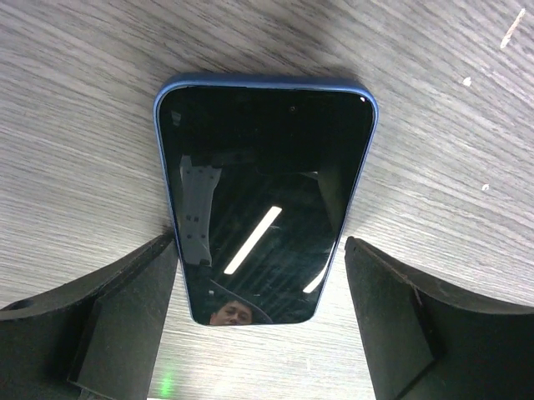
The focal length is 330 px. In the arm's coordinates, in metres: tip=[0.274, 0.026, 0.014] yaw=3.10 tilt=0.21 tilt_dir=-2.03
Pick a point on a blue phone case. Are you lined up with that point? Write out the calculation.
Blue phone case: at (188, 79)
Going straight down, the gripper lands at: (260, 241)
Error right in the picture ≈ -0.021 m
Error up in the picture ≈ 0.076 m
Picture right, in the arm's axes = (cos(yaw), sin(yaw)) = (cos(3.10), sin(3.10)) = (-0.999, 0.042)
Picture up, in the arm's axes = (-sin(yaw), cos(yaw)) = (-0.042, -0.999)
Move = error right × picture right + error up × picture up = -0.021 × (-0.999, 0.042) + 0.076 × (-0.042, -0.999) = (0.018, -0.077) m
Goal = tip + move = (0.274, 0.026) + (0.018, -0.077) = (0.292, -0.051) m
Length of the move = √(0.018² + (-0.077)²) = 0.079 m
Lined up (within 0.02 m)? 0.079 ≥ 0.02, so no
